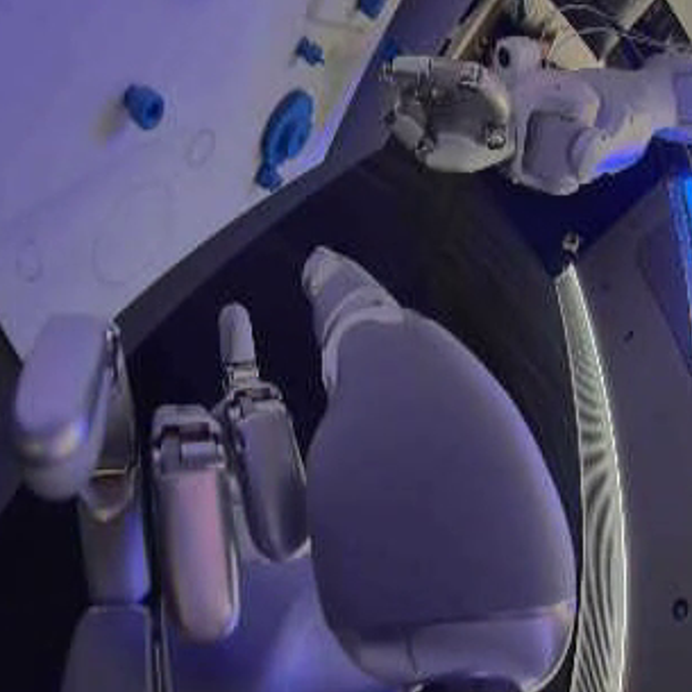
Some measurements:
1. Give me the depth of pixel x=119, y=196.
12.8 centimetres
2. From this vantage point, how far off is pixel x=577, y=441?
141.2 centimetres
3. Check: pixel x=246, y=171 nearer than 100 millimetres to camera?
no
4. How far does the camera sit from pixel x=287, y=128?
23.2 centimetres
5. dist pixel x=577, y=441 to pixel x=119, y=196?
197.3 centimetres
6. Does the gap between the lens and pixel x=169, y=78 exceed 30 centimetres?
no
